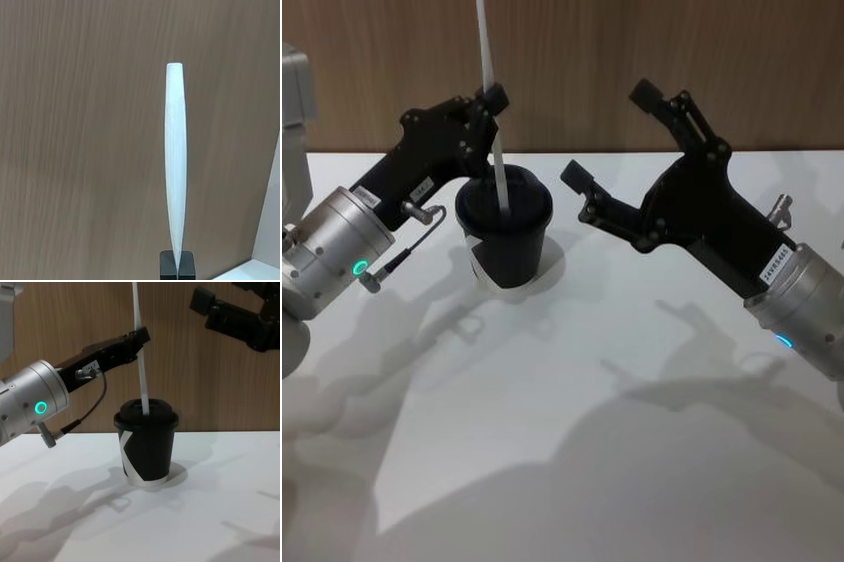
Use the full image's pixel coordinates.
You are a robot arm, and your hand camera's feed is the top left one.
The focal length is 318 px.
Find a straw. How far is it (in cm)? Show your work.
Pixel: (174, 158)
Edges: (175, 63), (175, 267)
Span in the image = 267 − 63 = 204 px
Actual span ≈ 11.0 cm
Depth = focal length × actual span / span in the image = 318 × 11.0 / 204 = 17.1 cm
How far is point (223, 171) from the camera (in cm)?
63.5
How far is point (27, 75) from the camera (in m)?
0.304
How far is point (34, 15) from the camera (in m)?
0.291
